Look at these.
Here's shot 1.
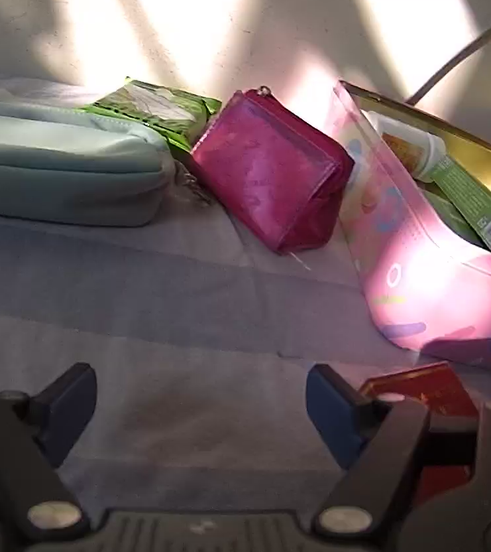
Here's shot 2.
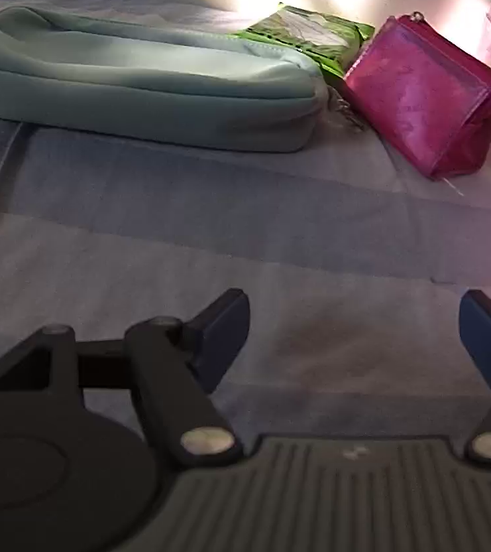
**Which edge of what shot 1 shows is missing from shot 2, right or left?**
right

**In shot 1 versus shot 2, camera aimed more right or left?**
right

